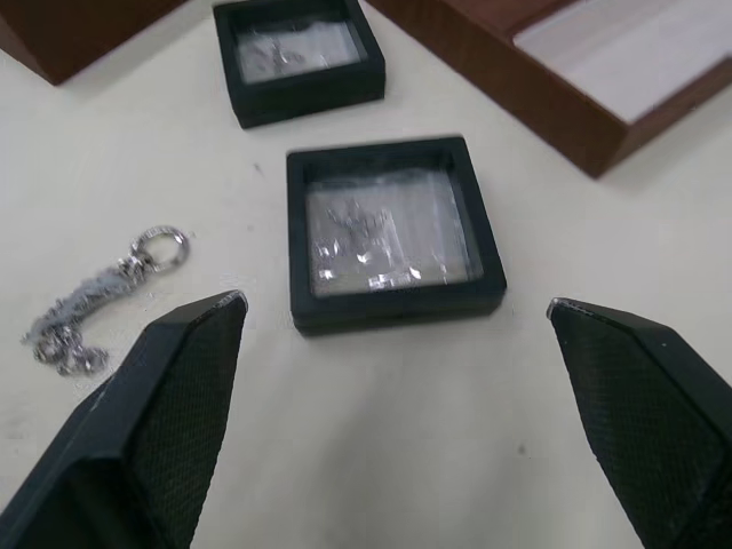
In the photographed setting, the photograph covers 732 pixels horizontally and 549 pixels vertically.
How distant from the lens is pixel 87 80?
0.690 ft

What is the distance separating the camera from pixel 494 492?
12.1 cm

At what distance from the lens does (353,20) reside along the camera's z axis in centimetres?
20.1

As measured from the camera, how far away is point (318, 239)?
0.16 metres

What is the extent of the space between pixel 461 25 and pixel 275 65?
83 mm

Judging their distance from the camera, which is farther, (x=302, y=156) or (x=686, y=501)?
(x=302, y=156)

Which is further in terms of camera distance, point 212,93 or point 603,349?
point 212,93

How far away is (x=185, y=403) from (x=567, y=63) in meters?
0.21

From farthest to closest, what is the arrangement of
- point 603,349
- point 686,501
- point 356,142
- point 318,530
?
point 356,142 > point 318,530 > point 603,349 > point 686,501

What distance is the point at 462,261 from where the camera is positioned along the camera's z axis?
152 mm

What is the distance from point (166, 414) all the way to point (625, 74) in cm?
22.6

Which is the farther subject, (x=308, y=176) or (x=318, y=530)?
(x=308, y=176)

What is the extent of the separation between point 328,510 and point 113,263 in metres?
0.11

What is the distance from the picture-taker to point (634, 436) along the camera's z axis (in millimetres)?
74

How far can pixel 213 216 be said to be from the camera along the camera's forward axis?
169mm

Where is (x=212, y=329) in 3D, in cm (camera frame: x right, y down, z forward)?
(-2.7, 1.0, 8.1)

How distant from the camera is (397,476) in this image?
12.6 centimetres

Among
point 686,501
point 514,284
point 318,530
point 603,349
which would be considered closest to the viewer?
point 686,501

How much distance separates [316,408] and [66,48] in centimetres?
20.3

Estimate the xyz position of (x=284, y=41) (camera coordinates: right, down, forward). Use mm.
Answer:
(-37, -109, 208)

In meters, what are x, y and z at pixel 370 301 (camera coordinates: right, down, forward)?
(0.002, 0.008, 0.136)

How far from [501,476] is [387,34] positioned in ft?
0.66

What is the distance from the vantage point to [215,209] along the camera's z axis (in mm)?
171
